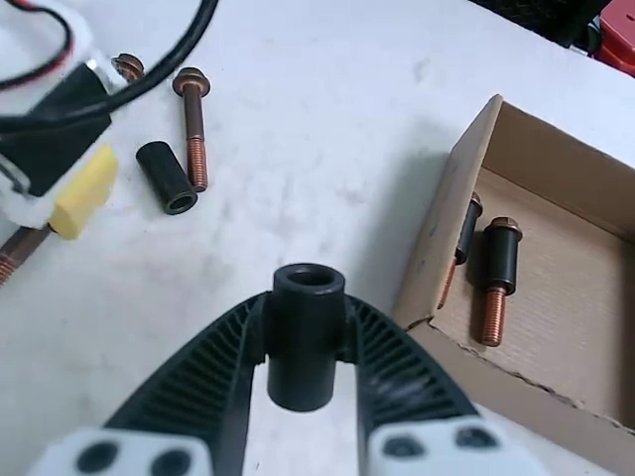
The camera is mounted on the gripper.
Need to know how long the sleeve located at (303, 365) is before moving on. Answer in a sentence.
It's about 0.043 meters long.

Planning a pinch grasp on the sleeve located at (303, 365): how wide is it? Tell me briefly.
Something like 0.022 meters.

